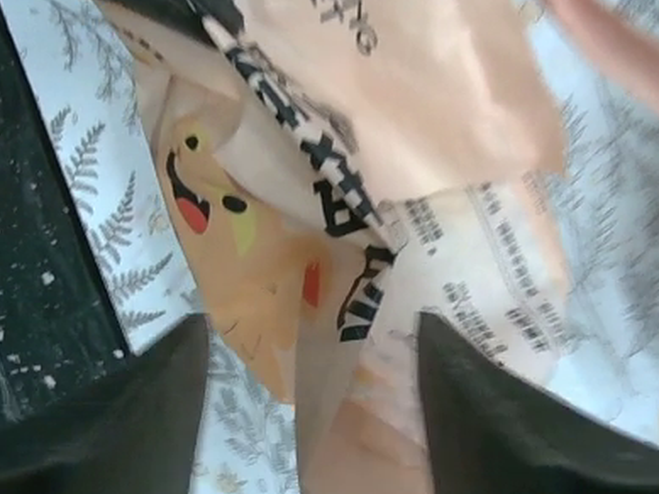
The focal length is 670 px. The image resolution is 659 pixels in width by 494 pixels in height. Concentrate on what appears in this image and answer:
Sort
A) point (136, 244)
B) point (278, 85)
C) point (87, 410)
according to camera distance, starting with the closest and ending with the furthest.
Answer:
point (87, 410)
point (278, 85)
point (136, 244)

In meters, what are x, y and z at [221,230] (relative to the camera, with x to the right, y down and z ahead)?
(-0.035, -0.005, 0.216)

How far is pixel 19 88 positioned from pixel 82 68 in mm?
37

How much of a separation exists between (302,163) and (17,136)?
219mm

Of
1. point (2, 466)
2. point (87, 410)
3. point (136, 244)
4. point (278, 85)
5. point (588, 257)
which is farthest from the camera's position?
point (136, 244)

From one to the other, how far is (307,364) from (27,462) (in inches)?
4.27

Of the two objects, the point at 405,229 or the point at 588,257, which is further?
the point at 588,257

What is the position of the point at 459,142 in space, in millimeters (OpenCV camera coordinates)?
(38, -30, 194)

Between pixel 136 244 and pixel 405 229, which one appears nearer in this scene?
pixel 405 229

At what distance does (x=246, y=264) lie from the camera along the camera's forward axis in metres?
0.218

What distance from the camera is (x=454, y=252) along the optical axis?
205mm

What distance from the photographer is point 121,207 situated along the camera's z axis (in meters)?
0.320

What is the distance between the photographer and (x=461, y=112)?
189mm

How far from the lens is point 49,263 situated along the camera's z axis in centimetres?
32.9

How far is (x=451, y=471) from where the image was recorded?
0.105m

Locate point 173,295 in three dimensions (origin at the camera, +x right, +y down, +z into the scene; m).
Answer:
(-0.074, 0.023, 0.317)

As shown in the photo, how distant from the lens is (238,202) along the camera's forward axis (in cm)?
20.7

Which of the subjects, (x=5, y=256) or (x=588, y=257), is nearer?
(x=588, y=257)

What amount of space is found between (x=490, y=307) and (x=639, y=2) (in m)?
0.169

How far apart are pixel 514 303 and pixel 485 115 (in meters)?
0.059

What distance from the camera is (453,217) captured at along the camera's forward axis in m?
0.205

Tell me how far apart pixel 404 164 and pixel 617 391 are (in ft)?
0.539

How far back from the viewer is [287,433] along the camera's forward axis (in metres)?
0.311
